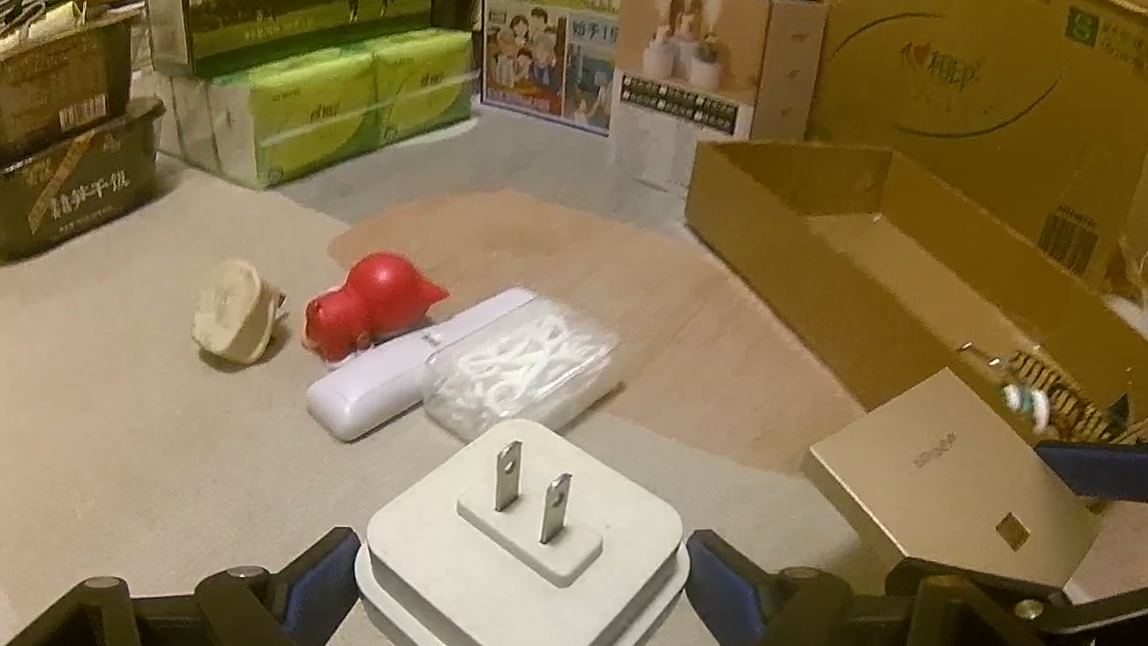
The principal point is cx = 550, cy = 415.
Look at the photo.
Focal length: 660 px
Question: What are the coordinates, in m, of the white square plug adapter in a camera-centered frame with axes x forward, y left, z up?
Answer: [0.124, 0.000, -0.036]

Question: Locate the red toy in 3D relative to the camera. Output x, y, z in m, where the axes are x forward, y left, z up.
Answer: [0.321, 0.070, 0.041]

